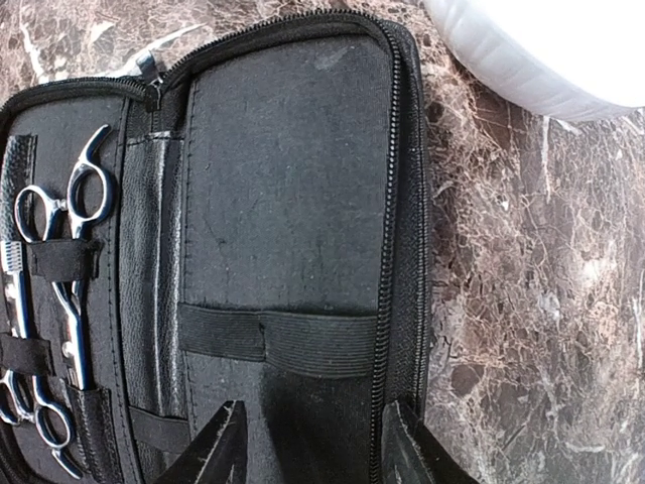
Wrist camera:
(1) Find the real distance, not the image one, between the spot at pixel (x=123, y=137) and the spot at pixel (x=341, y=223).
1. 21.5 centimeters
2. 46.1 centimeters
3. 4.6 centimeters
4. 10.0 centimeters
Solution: 4
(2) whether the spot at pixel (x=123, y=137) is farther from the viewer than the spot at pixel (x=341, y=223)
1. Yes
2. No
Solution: 1
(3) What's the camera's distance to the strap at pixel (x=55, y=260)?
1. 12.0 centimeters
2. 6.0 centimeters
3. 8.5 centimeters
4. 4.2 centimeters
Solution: 1
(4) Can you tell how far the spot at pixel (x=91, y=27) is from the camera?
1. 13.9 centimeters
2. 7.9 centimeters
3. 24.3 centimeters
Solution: 1
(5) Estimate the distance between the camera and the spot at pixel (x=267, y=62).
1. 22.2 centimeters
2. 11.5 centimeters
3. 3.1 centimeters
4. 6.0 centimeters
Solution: 2
